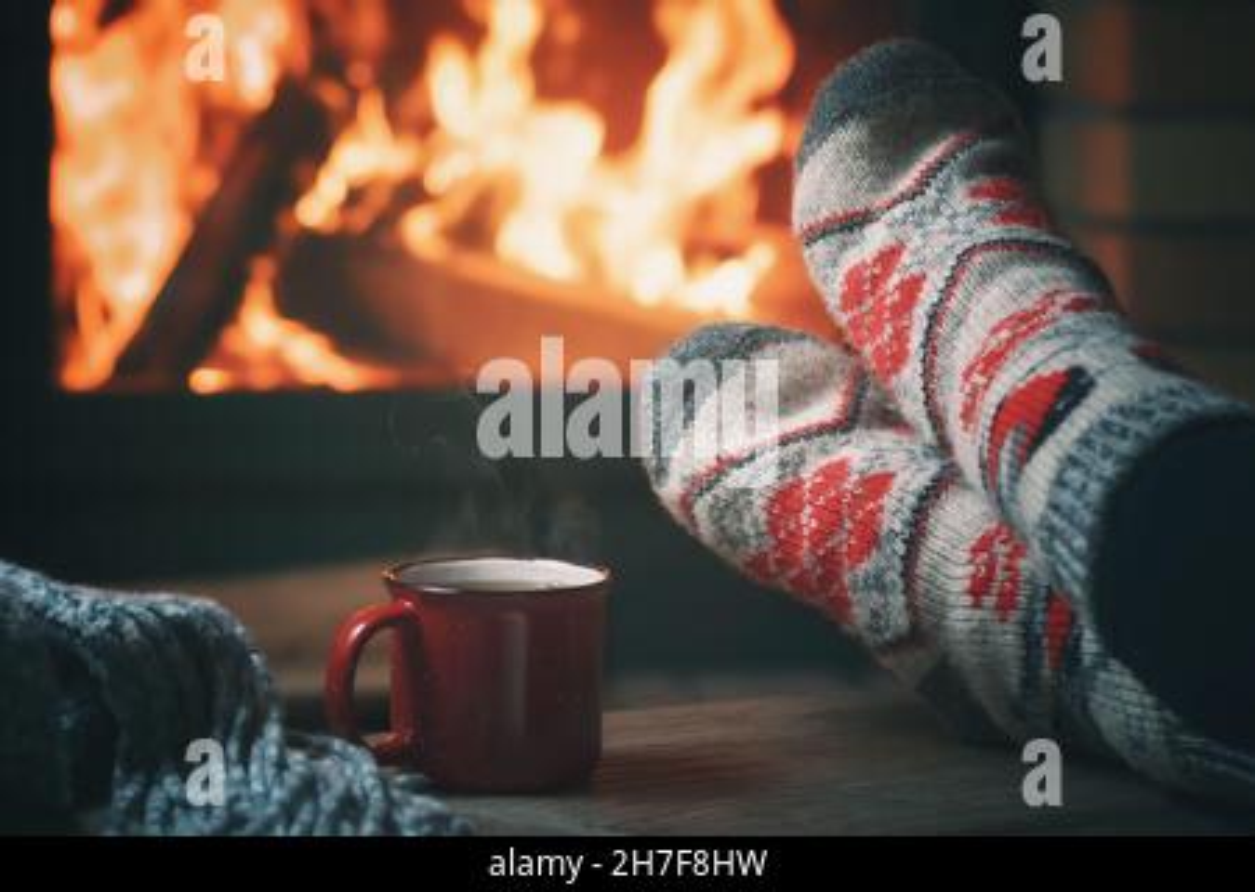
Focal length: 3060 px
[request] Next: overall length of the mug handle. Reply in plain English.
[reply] About 0.2 feet, I think.
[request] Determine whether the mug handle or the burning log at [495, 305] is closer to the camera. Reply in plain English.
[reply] The mug handle, by the look of it.
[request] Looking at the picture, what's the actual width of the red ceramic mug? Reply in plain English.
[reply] Around 0.3 feet across.
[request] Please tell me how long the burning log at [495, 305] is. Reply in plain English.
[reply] Roughly 1.2 feet at its longest.
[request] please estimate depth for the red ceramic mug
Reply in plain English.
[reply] Roughly 4.2 feet.
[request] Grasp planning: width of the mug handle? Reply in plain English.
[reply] I'd put it at 0.1 feet.
